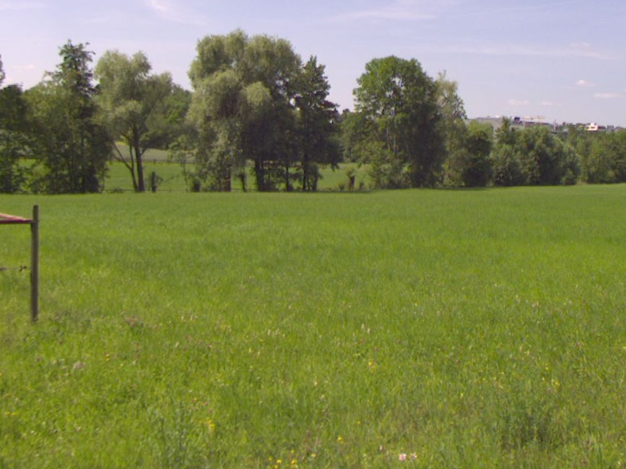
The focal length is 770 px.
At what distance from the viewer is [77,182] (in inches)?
3122

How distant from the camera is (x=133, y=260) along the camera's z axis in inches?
572

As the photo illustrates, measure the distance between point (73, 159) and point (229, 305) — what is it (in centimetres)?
7240

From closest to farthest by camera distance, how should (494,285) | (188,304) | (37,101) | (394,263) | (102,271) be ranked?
1. (188,304)
2. (494,285)
3. (102,271)
4. (394,263)
5. (37,101)

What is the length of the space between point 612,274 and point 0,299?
10.5m

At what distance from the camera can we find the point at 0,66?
71691mm

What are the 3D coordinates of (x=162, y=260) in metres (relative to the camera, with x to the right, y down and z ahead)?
(-2.81, 0.45, 14.42)

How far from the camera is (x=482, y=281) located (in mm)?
12578

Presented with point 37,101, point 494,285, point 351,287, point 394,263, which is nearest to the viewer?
point 351,287

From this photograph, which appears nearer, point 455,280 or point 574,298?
point 574,298

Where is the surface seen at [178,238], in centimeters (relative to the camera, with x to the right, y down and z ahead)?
(-352, 8, 2020)

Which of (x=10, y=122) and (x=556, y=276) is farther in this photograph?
(x=10, y=122)

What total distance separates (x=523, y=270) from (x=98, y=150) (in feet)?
229

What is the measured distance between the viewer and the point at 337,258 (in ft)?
51.1

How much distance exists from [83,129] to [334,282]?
71.5 m

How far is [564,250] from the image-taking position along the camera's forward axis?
59.2 ft

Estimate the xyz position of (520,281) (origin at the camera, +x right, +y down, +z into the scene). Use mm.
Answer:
(3384, 723, 12709)

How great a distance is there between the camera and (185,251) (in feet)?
51.6

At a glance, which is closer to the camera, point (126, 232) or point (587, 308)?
point (587, 308)

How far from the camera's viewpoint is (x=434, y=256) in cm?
1648

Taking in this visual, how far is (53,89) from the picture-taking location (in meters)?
74.0

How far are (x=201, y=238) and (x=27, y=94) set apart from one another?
62244mm

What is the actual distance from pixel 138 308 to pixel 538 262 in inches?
372
